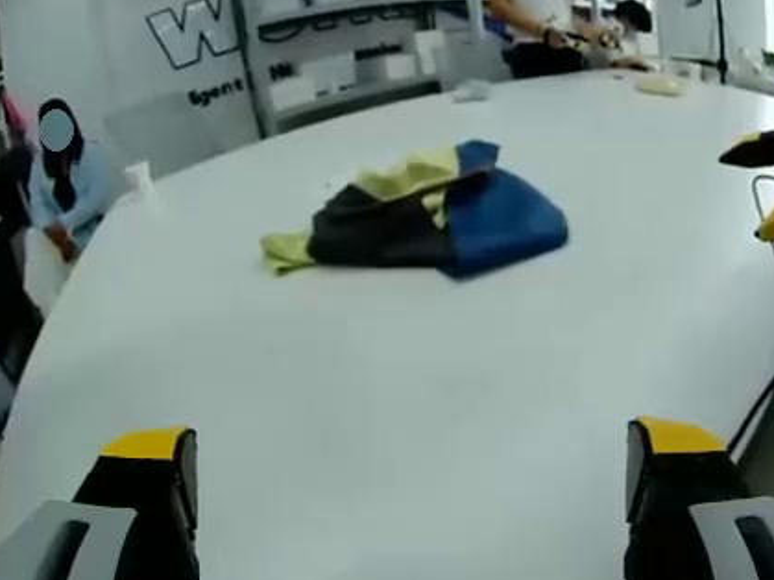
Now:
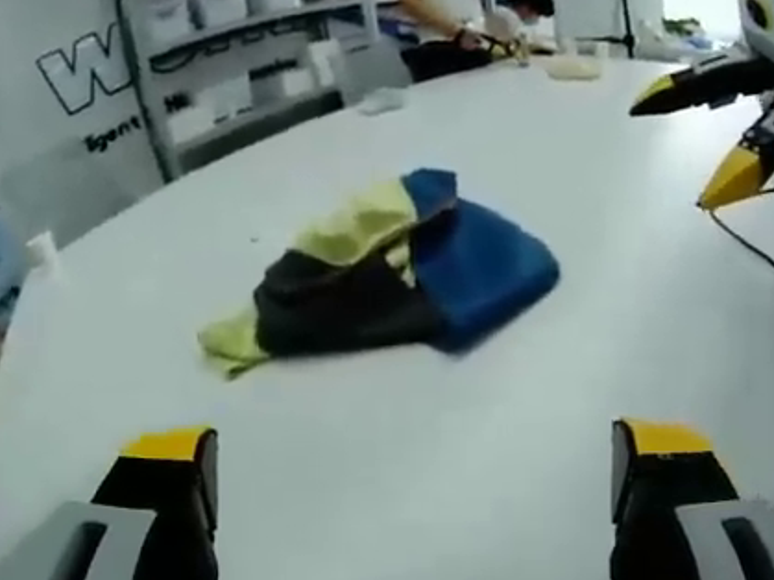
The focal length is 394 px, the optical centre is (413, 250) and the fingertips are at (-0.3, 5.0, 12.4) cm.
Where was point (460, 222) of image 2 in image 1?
[494, 185]
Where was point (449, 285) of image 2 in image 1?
[469, 229]
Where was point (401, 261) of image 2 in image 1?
[435, 205]
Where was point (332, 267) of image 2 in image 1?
[377, 200]
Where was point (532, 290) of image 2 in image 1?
[539, 245]
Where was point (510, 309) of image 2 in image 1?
[515, 255]
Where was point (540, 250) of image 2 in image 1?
[556, 216]
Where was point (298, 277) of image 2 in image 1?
[349, 205]
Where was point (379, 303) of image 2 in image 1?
[405, 231]
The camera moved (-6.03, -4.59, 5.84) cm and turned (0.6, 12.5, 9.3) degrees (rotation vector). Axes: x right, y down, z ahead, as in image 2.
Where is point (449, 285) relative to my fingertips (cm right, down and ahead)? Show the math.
In image 1: (469, 229)
Lens distortion: small
Corrected for the turn = (469, 229) rotated by (-0.6, -12.5, -9.3) degrees = (379, 231)
Parallax in x = 379 − 449 = -70 px
Pixels from centre = 379 − 413 = -34 px
Depth = (focal length × move right − pixels from centre × move ahead) / parallax = (394 × (-6.03) − (-34) × 5.84) / (-70) = (-2375.82 − (-198.56)) / (-70) = -2177.26 / (-70) = 31.1 cm
Right of the camera = (x − centre x) × depth / focal length = (449 − 413) × 31.1 / 394 = 2.8 cm
Down from the camera = (y − centre y) × depth / focal length = (285 − 250) × 31.1 / 394 = 2.8 cm
Offset = (right, down, depth) − fingertips = (2.8, 2.8, 31.1) − (-0.3, 5.0, 12.4) = (3.1, -2.2, 18.7) cm
Between the fingers? no
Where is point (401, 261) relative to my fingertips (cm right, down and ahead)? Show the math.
In image 1: (435, 205)
Lens distortion: small
Corrected for the turn = (435, 205) rotated by (-0.6, -12.5, -9.3) degrees = (341, 213)
Parallax in x = 341 − 401 = -60 px
Pixels from centre = 341 − 413 = -72 px
Depth = (focal length × move right − pixels from centre × move ahead) / parallax = (394 × (-6.03) − (-72) × 5.84) / (-60) = (-2375.82 − (-420.48)) / (-60) = -1955.34 / (-60) = 32.6 cm
Right of the camera = (x − centre x) × depth / focal length = (401 − 413) × 32.6 / 394 = -1.0 cm
Down from the camera = (y − centre y) × depth / focal length = (261 − 250) × 32.6 / 394 = 0.9 cm
Offset = (right, down, depth) − fingertips = (-1.0, 0.9, 32.6) − (-0.3, 5.0, 12.4) = (-0.7, -4.1, 20.2) cm
Between the fingers? no
